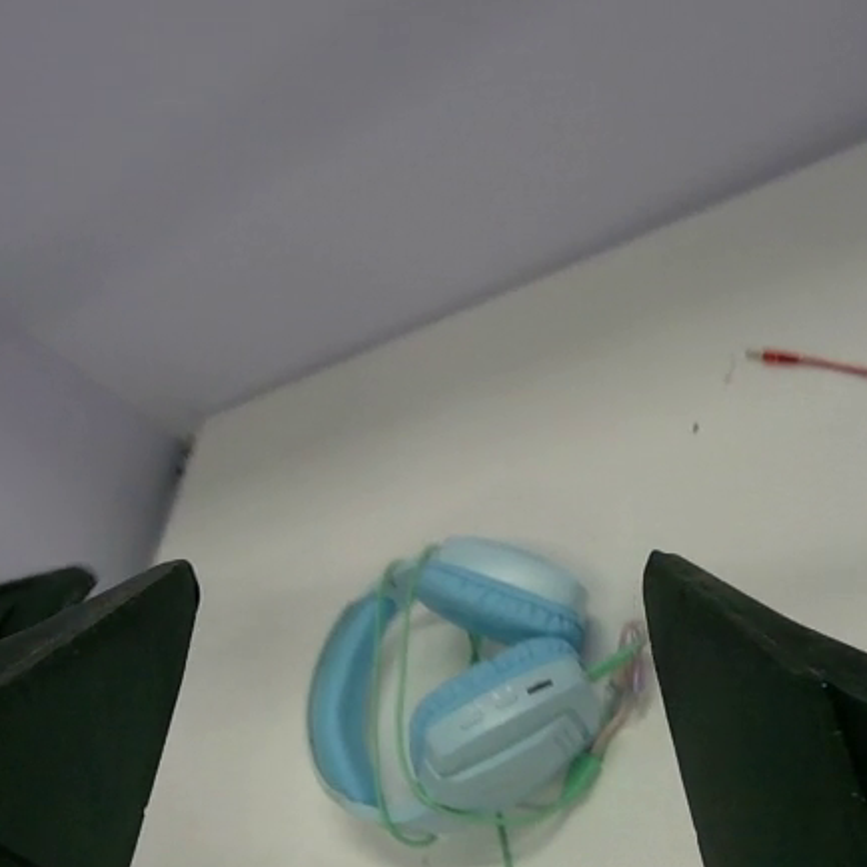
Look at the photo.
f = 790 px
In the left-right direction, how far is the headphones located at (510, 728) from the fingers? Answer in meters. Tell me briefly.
Something like 0.039 meters to the right.
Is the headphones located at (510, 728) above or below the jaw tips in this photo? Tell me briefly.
The headphones located at (510, 728) appears below the jaw tips in the photo.
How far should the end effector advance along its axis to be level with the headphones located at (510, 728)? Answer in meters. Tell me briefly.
Looks like 0.078 meters.
